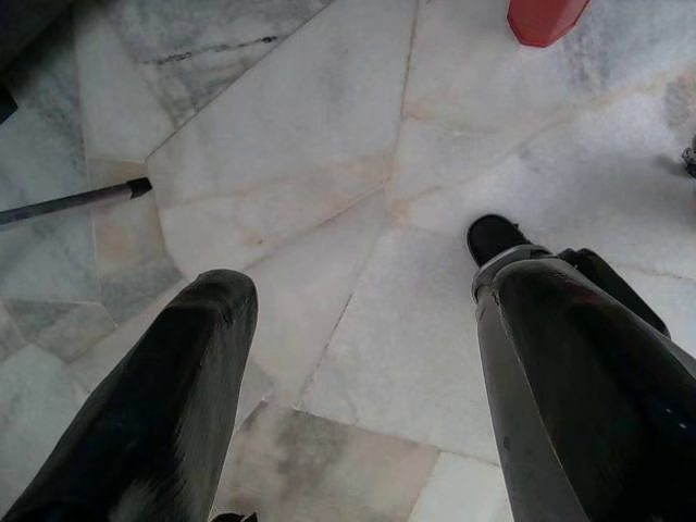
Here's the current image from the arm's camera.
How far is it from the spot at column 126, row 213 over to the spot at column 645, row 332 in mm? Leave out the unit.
760
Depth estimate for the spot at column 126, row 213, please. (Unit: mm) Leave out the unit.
703
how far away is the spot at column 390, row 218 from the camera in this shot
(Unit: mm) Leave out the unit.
612
